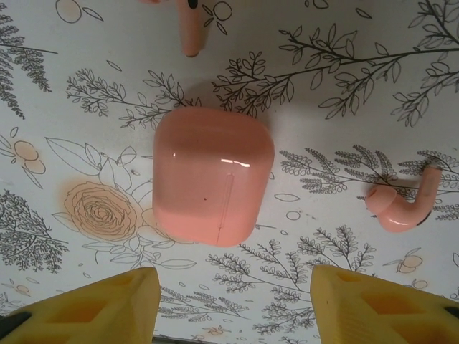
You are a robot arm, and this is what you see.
Someone wants to drag the coral earbud near (399, 215) to the coral charging case near (214, 155). Do they drag it right or left in the picture?
Answer: left
Estimate the width of the coral charging case near (214, 155): is it below 1 in? Yes or no?
Answer: no
The coral earbud near (399, 215) is the goal: which vertical direction on screen gets the coral charging case near (214, 155) there?
Answer: down
